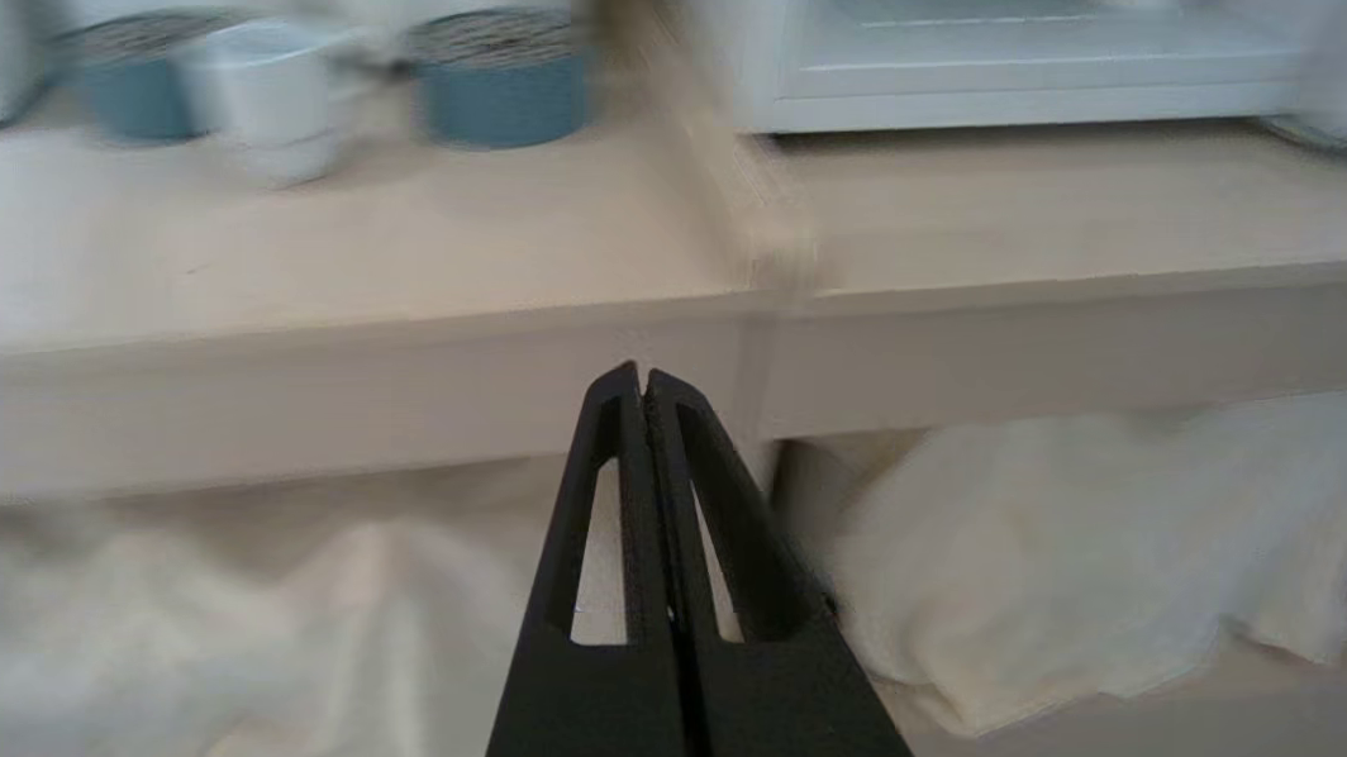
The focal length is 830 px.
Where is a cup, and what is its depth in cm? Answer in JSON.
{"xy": [275, 86], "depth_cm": 44.8}
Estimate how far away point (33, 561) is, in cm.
68.3
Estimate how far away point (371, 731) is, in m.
0.703
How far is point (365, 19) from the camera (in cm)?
59.4
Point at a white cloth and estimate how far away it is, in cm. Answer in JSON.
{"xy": [1046, 557], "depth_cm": 72.2}
